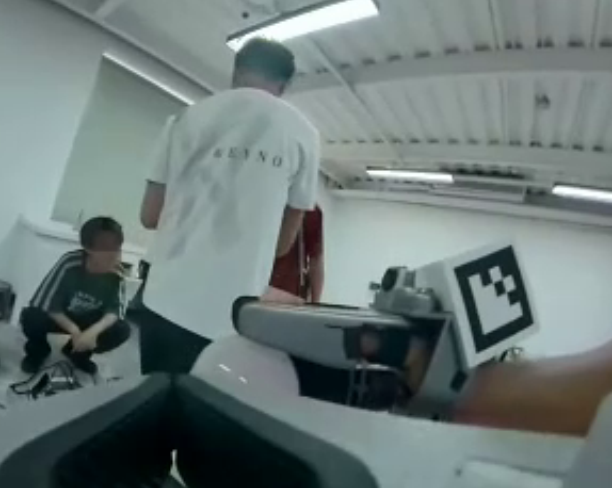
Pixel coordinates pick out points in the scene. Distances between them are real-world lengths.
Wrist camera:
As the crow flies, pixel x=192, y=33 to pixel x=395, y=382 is 331.2 cm.
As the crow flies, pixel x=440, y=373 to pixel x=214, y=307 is 58.6 cm.
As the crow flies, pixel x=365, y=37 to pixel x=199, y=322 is 268.6 cm.
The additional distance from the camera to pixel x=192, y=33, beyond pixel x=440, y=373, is 236.7 cm.
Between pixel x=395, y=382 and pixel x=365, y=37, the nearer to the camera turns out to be pixel x=395, y=382.
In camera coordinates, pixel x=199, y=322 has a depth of 70.1 cm.
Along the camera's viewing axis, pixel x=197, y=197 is 71.7 cm out.
